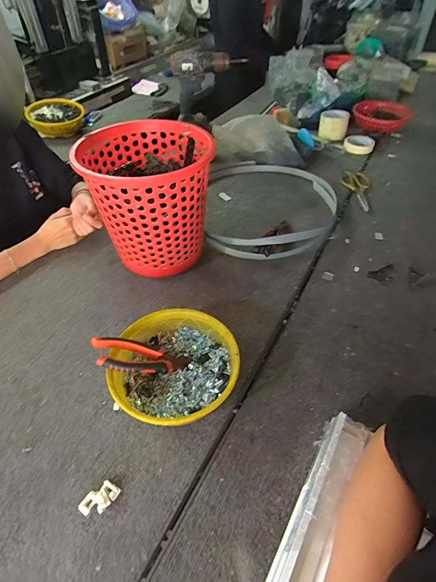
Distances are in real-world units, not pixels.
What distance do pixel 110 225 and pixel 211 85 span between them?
1759mm

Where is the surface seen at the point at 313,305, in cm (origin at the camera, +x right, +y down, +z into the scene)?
(18.8, 2.9, 66.8)

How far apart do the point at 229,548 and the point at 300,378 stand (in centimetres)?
25.6

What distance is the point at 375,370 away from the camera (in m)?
0.570

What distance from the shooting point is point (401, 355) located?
0.589 m

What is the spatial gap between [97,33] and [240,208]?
1.477m

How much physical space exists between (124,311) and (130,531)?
14.14 inches

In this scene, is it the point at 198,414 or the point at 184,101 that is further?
the point at 184,101

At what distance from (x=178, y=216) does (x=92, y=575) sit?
1.676 ft

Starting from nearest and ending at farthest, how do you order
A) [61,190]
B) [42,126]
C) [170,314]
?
[170,314]
[61,190]
[42,126]

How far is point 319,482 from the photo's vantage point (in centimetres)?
39.3

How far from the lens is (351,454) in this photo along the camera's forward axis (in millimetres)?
419

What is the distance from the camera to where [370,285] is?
70.0 cm

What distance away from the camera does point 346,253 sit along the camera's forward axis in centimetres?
77.6

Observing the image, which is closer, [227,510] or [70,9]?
[227,510]

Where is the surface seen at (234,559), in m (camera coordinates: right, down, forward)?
(0.019, 0.315, 0.398)

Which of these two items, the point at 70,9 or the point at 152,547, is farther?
the point at 70,9

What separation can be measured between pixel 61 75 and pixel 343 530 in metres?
1.990

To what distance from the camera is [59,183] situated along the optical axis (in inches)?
36.29

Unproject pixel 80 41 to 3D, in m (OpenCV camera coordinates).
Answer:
(-0.679, -1.230, 1.671)

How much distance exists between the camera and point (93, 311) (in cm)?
65.5

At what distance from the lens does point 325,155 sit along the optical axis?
108.4 centimetres

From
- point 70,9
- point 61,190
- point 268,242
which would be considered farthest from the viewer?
point 70,9
